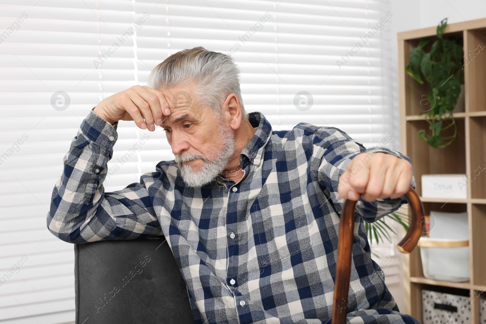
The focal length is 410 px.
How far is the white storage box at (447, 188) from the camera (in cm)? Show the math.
Edge pixels: (421, 186), (466, 186)
Actual span ≈ 22.8 cm
Span in the image = 466 − 421 = 45 px
Distance = focal length × actual span / span in the image = 410 × 22.8 / 45 = 207.7 cm
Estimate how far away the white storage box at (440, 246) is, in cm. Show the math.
Edge pixels: (443, 212), (443, 280)
Actual span ≈ 34.2 cm
Span in the image = 280 − 212 = 68 px
Distance = focal length × actual span / span in the image = 410 × 34.2 / 68 = 206.2 cm
